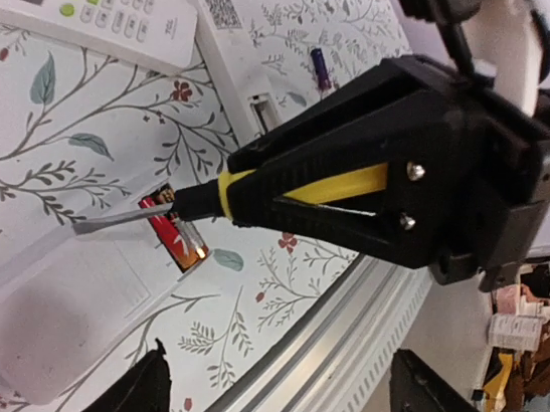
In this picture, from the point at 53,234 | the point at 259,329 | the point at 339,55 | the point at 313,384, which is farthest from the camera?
the point at 339,55

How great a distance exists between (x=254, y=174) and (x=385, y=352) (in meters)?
0.30

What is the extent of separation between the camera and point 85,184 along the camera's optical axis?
0.523 feet

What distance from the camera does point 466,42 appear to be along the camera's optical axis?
0.324 ft

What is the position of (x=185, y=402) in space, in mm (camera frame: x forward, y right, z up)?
(178, -53, -117)

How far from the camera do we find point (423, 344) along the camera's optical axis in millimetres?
406

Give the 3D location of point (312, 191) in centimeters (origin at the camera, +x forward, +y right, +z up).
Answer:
(11.9, 1.3, 0.5)

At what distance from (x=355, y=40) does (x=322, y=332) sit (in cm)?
34.2

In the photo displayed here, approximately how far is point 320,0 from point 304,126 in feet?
1.03

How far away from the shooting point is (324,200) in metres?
0.12

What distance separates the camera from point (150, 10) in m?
0.18

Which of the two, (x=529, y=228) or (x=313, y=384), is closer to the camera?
(x=529, y=228)

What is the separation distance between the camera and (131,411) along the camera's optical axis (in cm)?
6.7

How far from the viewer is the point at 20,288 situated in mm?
121

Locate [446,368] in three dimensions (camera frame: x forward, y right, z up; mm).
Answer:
(468, 277, -266)

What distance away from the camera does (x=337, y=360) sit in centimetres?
27.7

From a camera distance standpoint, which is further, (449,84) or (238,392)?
(238,392)

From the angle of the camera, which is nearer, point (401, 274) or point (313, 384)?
point (313, 384)

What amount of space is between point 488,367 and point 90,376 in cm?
96.5

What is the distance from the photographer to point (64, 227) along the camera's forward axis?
149 mm

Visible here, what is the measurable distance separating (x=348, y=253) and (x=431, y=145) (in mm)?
224

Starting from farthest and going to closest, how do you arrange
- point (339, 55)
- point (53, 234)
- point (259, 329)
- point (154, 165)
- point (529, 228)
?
1. point (339, 55)
2. point (259, 329)
3. point (154, 165)
4. point (53, 234)
5. point (529, 228)

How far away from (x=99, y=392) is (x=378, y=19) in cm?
56.6
